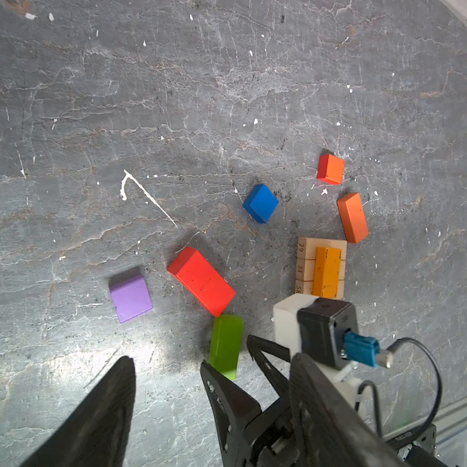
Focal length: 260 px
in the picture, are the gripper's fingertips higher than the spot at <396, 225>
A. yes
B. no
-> B
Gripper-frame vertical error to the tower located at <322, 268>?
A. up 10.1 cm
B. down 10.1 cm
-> B
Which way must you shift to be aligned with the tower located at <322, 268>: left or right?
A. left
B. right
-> B
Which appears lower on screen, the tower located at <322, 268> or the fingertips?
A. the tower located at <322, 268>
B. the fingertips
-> B
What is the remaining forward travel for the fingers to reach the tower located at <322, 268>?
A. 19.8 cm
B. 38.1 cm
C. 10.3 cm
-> A
